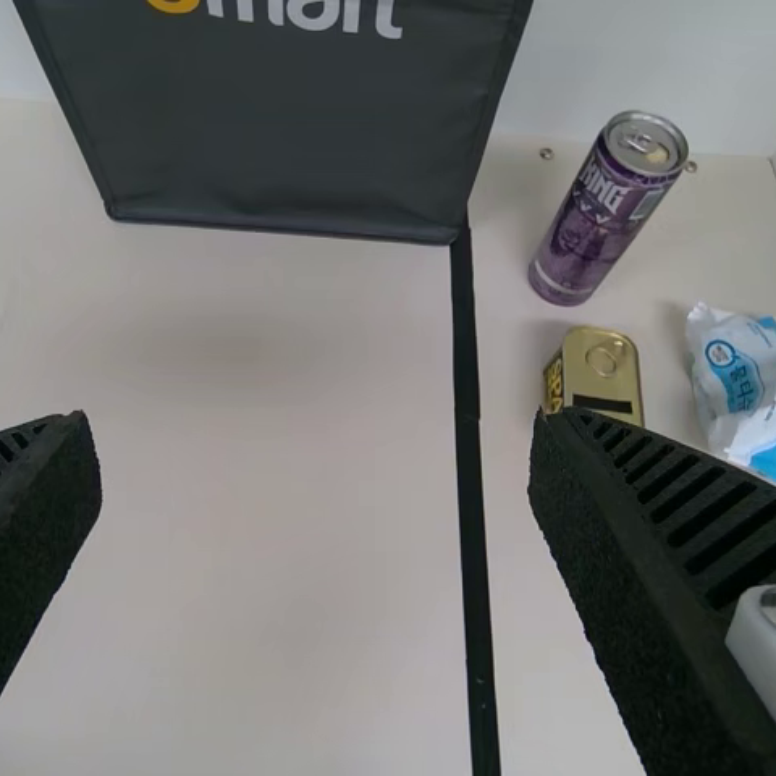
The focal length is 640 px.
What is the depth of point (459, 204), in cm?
50.5
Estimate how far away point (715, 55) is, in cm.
52.9
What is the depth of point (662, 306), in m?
0.53
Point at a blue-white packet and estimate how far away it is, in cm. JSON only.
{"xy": [760, 395], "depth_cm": 43.6}
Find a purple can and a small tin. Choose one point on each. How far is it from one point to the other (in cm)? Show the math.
Purple can: at (607, 210), depth ≈ 41.9 cm
Small tin: at (597, 374), depth ≈ 44.7 cm
Difference in the image plane ≈ 10.8 cm
Depth difference = 44.7 − 41.9 = 2.8 cm
Distance = √(difference in the image plane² + depth difference²) = √(10.8² + 2.8²) = 11.2 cm
